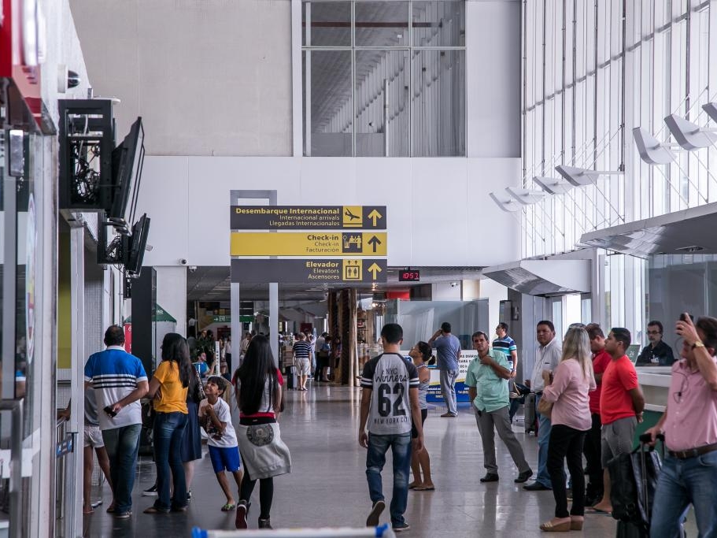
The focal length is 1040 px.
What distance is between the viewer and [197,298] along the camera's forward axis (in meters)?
41.8

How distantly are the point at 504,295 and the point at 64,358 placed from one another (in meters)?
17.1

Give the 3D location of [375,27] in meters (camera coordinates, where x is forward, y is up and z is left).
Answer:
(24.57, 5.67, -0.41)

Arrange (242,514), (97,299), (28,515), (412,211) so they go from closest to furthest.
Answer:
1. (28,515)
2. (242,514)
3. (97,299)
4. (412,211)

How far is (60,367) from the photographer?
11.1 metres

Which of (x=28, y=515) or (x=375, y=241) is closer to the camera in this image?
(x=28, y=515)

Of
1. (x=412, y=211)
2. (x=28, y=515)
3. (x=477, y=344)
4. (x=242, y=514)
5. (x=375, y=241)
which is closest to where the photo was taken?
(x=28, y=515)

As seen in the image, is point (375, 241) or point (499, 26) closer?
point (375, 241)

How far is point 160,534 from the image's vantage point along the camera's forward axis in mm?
8358

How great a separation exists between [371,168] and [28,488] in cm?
1848

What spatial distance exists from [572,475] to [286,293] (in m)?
30.7

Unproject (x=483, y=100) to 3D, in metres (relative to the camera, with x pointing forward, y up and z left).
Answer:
(24.02, 3.88, -2.88)

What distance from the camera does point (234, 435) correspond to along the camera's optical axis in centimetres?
977

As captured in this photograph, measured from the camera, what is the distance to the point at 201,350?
19.0 metres

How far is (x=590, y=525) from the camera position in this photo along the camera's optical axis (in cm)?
868

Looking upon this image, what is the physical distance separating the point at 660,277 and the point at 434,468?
15.5ft

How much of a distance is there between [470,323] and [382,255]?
8838mm

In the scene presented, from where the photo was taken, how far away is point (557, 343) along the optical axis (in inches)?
428

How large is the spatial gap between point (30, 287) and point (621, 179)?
48.4 ft

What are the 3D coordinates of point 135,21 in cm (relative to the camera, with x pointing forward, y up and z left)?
(2327, 552, 498)

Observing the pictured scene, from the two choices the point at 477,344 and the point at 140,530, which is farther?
the point at 477,344

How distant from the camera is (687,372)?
5.98 meters

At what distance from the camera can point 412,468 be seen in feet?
34.8
